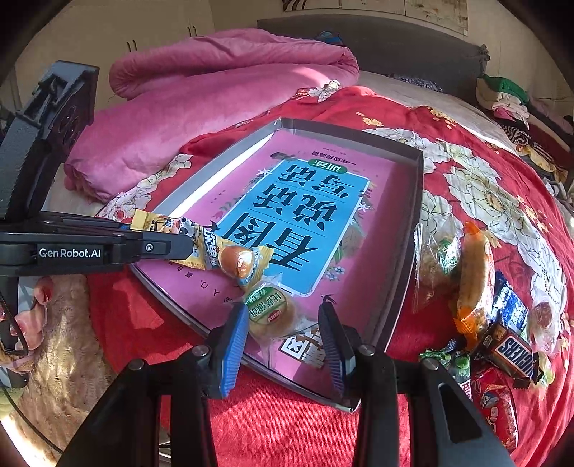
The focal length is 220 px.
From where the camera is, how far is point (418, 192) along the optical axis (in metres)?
0.188

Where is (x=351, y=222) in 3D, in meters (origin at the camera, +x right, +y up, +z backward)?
(0.062, 0.027, -0.197)

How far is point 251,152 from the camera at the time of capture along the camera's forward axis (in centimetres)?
28.5

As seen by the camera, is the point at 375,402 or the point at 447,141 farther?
the point at 447,141

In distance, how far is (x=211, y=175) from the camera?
0.242 m

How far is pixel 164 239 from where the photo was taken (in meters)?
0.128

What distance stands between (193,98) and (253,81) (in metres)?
0.170

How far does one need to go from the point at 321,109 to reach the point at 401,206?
0.327 meters

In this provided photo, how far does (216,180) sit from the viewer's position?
0.252 m

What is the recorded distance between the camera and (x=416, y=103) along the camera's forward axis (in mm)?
571

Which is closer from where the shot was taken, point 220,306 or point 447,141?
point 220,306

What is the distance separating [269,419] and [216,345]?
75mm

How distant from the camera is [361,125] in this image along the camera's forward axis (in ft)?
1.127

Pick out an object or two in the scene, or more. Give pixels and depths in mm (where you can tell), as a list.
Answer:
- orange-wrapped bun [474, 284]
- pink quilt [201, 108]: 314 mm
- shallow grey box [418, 201]: 176 mm
- blue bar [513, 309]
- red packet [499, 406]

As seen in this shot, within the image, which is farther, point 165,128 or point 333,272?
point 165,128

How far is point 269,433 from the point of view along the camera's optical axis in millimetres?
103

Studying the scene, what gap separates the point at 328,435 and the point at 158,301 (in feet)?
0.541

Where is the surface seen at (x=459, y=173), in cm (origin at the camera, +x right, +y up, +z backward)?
(27.0, 12.0, -24.4)
